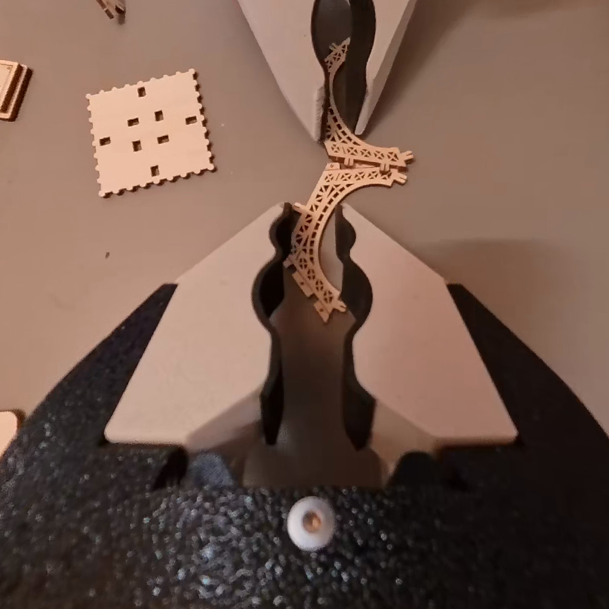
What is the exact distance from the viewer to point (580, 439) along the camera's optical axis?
66 millimetres

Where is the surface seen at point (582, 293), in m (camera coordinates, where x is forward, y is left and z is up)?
(0.142, -0.101, 0.006)

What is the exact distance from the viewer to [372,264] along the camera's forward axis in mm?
102

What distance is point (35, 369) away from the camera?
0.510 ft

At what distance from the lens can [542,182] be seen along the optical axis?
5.74 inches

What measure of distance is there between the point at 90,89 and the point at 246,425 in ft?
0.543

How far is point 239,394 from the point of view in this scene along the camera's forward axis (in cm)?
7.3

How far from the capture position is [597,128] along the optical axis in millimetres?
145

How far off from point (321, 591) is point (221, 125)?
155 millimetres

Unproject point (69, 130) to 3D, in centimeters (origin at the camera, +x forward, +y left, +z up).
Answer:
(16.1, 9.9, 7.5)

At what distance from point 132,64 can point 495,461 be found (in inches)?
7.53

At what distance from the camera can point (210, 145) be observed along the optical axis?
0.156m

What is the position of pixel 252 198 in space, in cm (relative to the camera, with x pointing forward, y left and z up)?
(15.4, 2.1, 4.3)

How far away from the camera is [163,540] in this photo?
0.053m

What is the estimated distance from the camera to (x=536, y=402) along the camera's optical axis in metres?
0.072

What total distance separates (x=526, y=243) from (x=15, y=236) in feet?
0.654

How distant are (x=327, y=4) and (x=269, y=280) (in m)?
0.138
